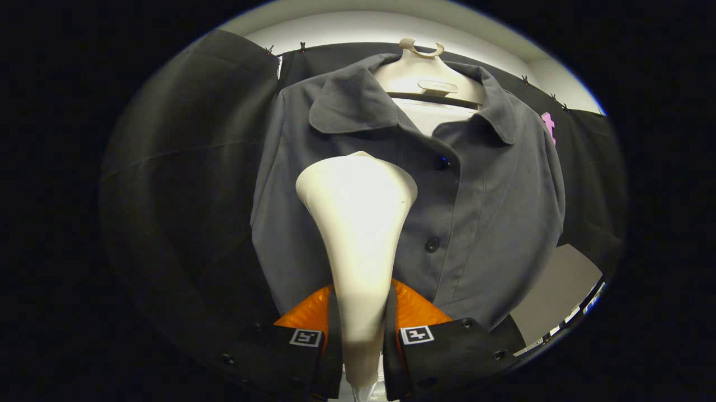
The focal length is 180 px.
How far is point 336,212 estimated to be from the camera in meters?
0.122

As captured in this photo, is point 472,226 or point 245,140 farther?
point 245,140

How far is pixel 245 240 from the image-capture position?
52.3cm

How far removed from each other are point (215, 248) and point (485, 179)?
26.87 inches

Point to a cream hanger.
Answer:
[423,70]

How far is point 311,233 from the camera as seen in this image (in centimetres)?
18.4

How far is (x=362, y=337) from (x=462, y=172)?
0.201 m

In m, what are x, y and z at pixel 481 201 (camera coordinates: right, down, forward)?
(0.136, -0.003, 0.175)

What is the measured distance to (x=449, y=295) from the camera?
0.644 feet

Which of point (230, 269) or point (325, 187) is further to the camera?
point (230, 269)

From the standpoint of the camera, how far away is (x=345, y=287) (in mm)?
109

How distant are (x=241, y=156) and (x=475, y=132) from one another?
0.664 meters

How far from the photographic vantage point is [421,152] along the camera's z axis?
16.6cm

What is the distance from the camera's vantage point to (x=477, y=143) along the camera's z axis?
16.0 cm

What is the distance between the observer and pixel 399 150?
16.8 cm

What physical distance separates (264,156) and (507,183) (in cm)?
28.4

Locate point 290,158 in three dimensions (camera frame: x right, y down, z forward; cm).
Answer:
(-7.4, -5.4, 16.8)

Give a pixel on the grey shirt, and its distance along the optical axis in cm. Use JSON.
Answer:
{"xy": [481, 212], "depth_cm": 17.7}

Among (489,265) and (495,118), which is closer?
(495,118)
